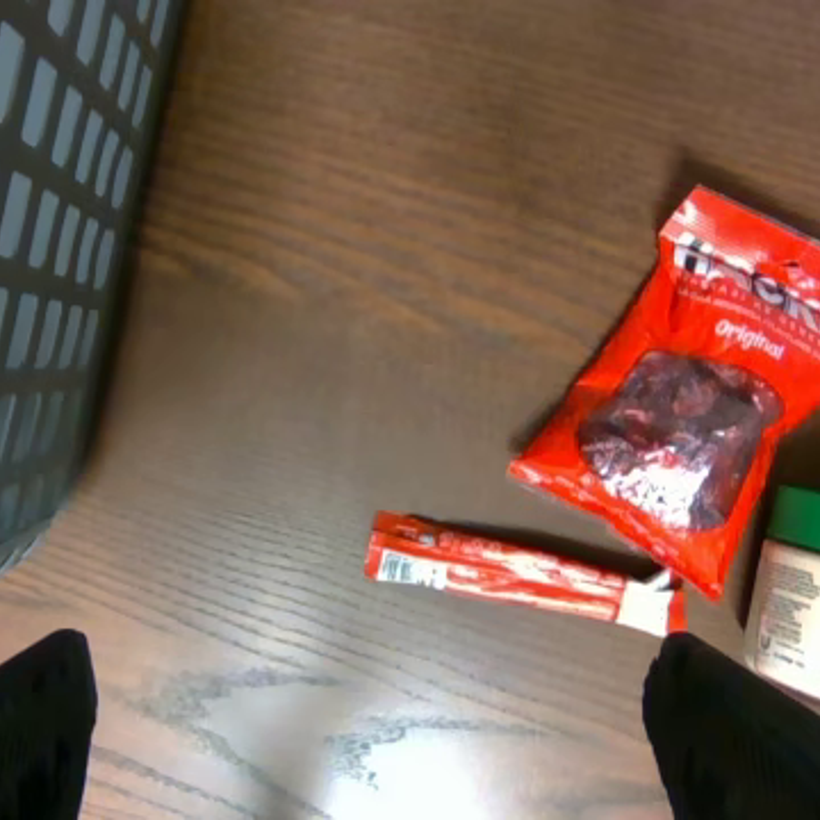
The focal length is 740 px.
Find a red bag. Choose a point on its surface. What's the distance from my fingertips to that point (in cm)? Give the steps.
Where the fingertips would meet: at (358, 672), depth ≈ 9.5 cm
Red bag: at (761, 315), depth ≈ 32.2 cm
Ahead = object depth - fingertip depth = 32.2 - 9.5 = 22.7 cm
Right of the fingertips ≈ 17.4 cm
Down from the fingertips ≈ -7.5 cm
Straight-line distance = sqrt(ahead^2 + right^2 + down^2) = sqrt(22.7^2 + 17.4^2 + (-7.5)^2) = 29.6 cm
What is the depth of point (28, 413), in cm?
27.8
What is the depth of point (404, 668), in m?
0.37
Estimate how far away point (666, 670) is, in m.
0.09
